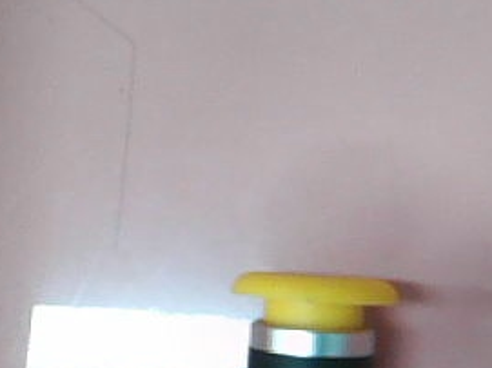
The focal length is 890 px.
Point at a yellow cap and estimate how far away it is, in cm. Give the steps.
Location: (320, 303)
Edges: (314, 328), (317, 276)
Span in pixels = √((317 − 314)² + (328 − 276)²) = 52 px
Actual span ≈ 1.1 cm
Depth = focal length × actual span ÷ span in pixels = 890 × 1.1 ÷ 52 = 18.8 cm
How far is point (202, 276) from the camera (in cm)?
23.0
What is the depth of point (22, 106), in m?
0.235
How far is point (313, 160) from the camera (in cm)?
23.0
